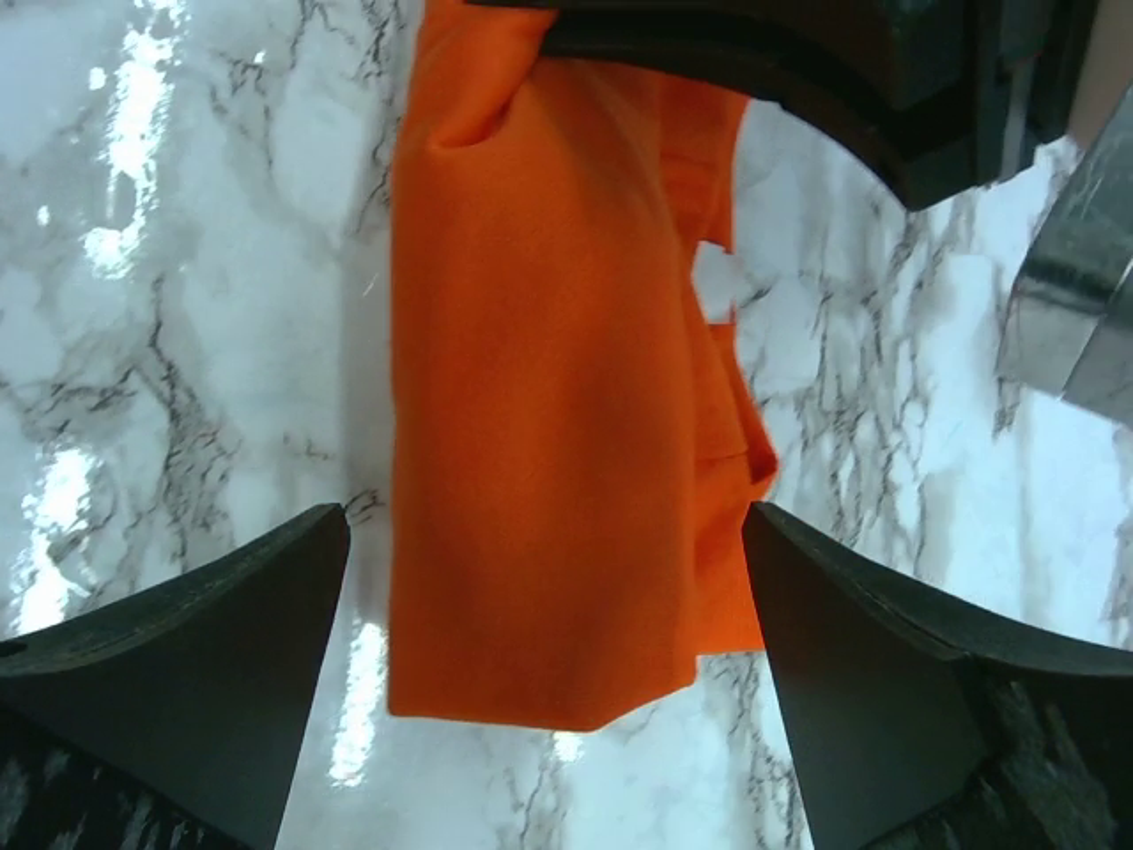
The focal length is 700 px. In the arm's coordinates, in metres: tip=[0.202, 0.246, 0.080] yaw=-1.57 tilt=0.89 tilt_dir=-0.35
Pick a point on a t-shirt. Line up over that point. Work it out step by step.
T-shirt: pixel (551, 408)
Spot straight below the gripper: (526, 512)
Gap right in the image ≈ 0.006 m
Gap up in the image ≈ 0.024 m
Image right, in the arm's axes = (cos(yaw), sin(yaw)) = (cos(-1.57), sin(-1.57)) = (0.001, -1.000)
Image up, in the arm's axes = (-sin(yaw), cos(yaw)) = (1.000, 0.001)
Move = gap right × image right + gap up × image up = 0.006 × (0.001, -1.000) + 0.024 × (1.000, 0.001) = (0.024, -0.006) m
Goal = tip + move = (0.202, 0.246) + (0.024, -0.006) = (0.226, 0.240) m
Distance to move = √(0.024² + (-0.006)²) = 0.025 m
Already lined up (within 0.02 m)? 0.025 ≥ 0.02, so no
